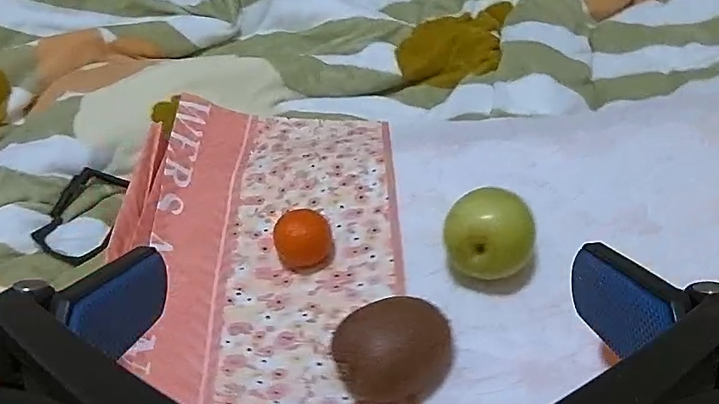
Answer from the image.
Would turning the camera right swing it away from or toward the green apple?
=> Toward
Seen from the camera, which direction should I sweep my arm to get from the small mandarin seen at (x=303, y=238) over to the green apple: left or right?
=> Right
